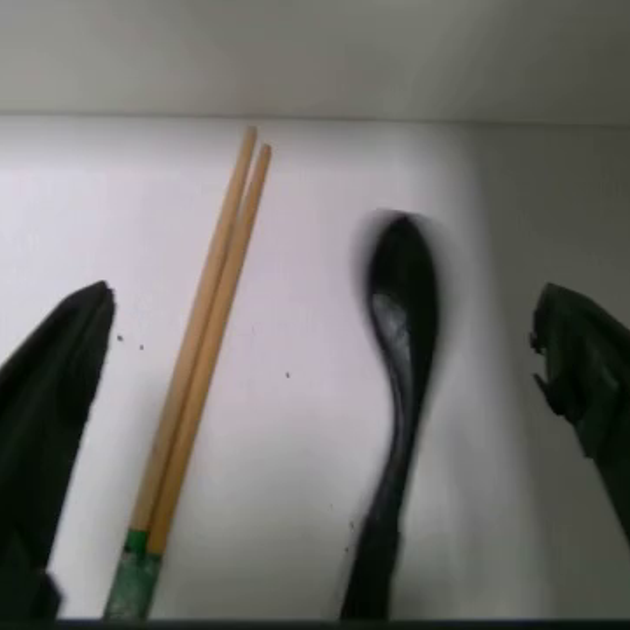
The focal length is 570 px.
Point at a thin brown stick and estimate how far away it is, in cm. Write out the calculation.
Location: (244, 228)
Edge pixels: (153, 551), (265, 146)
Apparent size = sqrt((265 - 153)^2 + (551 - 146)^2) = 420 px
Actual size: about 16.1 cm
Depth = focal length * actual size / apparent size = 570 * 16.1 / 420 = 21.9 cm
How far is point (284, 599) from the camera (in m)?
0.205
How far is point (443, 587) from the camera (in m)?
0.215
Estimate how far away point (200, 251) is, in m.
0.226
